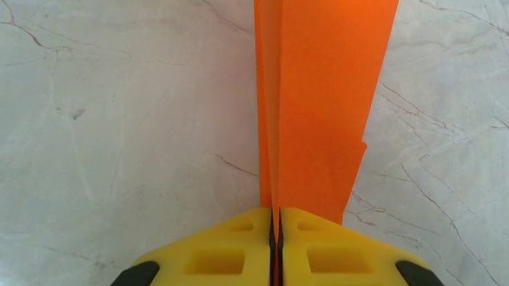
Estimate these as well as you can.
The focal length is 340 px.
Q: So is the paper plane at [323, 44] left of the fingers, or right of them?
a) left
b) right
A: b
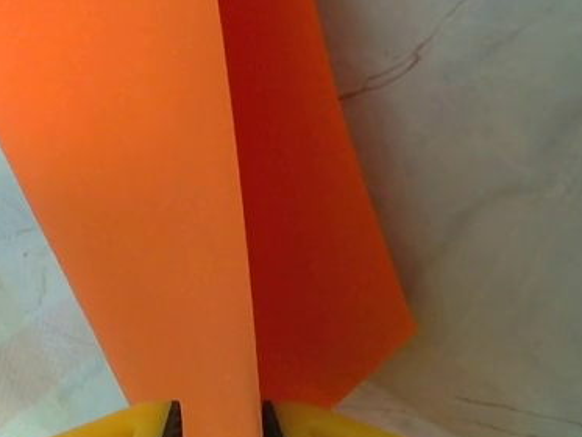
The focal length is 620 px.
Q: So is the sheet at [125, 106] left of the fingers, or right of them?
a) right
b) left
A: b
